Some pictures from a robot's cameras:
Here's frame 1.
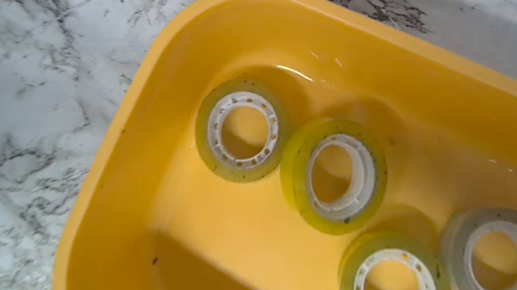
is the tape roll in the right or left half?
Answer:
right
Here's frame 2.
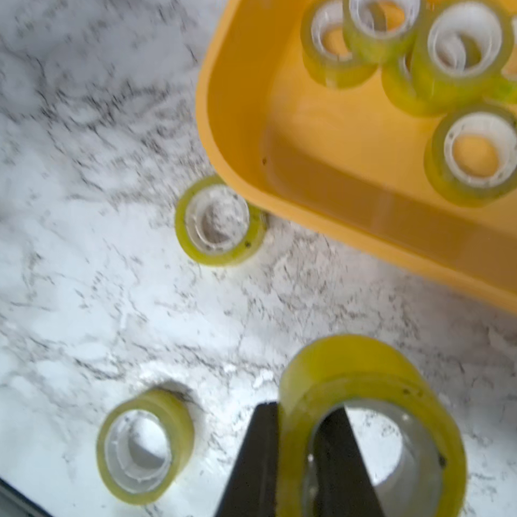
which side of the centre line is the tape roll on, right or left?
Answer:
left
